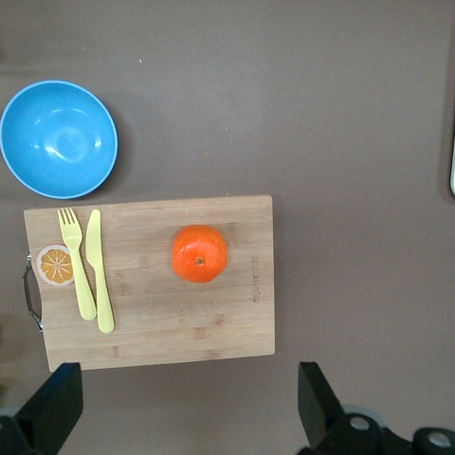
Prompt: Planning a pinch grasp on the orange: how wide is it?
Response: 7.0 centimetres

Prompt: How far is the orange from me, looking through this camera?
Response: 44.6 centimetres

